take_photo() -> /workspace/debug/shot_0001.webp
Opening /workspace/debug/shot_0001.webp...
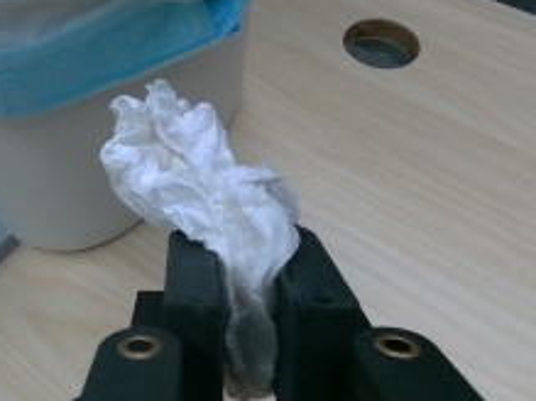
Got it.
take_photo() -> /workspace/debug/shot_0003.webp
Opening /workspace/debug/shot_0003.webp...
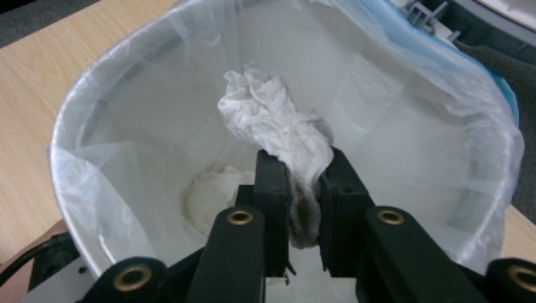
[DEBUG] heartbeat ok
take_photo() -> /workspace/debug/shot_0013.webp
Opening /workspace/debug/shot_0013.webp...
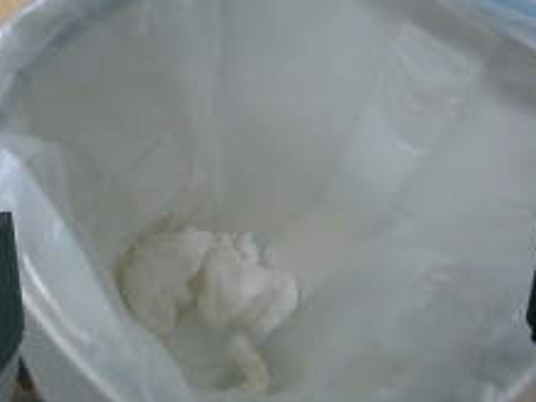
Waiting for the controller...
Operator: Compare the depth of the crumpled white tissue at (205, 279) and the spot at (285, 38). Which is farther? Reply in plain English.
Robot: Probably the crumpled white tissue at (205, 279).
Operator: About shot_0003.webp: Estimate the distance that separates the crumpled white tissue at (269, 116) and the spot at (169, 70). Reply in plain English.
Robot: I get 0.113 m.
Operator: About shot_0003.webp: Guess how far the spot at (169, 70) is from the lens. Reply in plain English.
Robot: It's 0.193 m away.
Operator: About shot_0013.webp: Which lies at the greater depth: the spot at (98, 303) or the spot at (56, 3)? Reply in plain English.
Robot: I'd go with the spot at (56, 3).
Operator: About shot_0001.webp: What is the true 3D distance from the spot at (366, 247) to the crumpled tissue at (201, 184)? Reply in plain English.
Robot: Roughly 0.191 m.
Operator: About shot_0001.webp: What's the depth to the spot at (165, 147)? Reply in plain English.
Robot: Its depth is about 0.116 m.
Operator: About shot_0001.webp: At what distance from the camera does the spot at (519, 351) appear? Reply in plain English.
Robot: Estimated at 0.260 m.
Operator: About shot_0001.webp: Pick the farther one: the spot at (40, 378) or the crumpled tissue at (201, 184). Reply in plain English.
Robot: The spot at (40, 378) is more distant.
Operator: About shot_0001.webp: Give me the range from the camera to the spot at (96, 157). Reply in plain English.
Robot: Somewhere near 0.215 m.
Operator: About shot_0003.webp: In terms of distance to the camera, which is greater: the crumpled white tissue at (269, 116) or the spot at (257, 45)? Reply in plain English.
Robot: I'd go with the spot at (257, 45).
